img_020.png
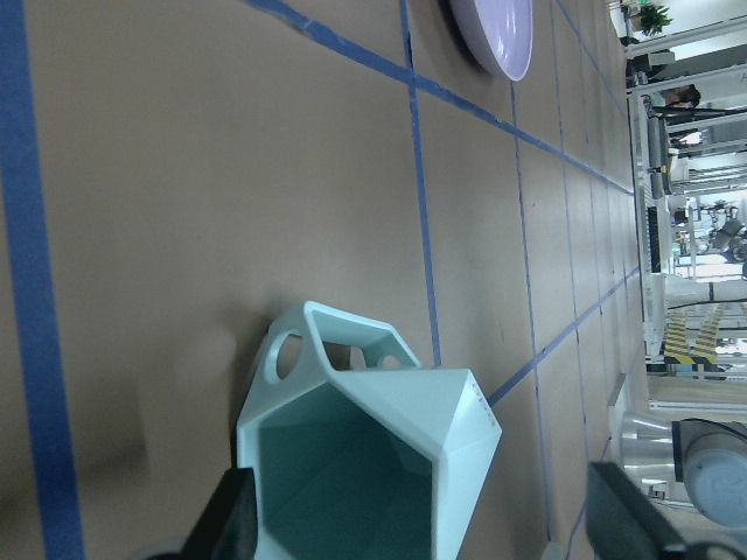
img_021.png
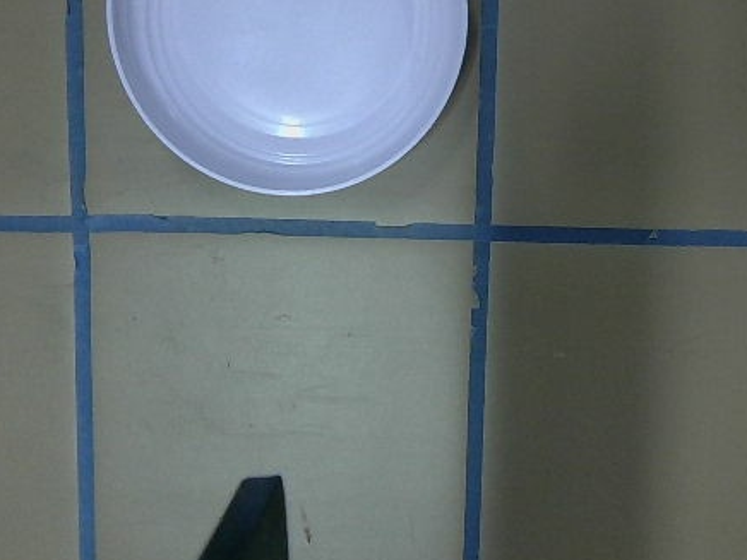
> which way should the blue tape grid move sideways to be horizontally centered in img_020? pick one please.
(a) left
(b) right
b
